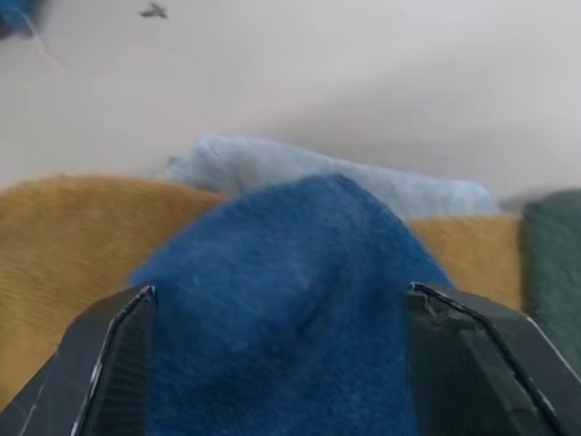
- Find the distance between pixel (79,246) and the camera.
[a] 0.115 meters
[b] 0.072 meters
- a
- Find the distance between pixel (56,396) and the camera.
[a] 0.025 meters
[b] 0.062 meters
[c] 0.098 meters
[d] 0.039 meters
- b
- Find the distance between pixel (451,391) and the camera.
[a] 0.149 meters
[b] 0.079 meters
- b
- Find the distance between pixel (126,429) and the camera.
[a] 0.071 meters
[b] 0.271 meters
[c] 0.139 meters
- a
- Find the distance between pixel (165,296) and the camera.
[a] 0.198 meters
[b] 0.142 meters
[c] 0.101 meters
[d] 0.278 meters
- c
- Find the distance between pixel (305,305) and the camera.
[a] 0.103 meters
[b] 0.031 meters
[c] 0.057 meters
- a
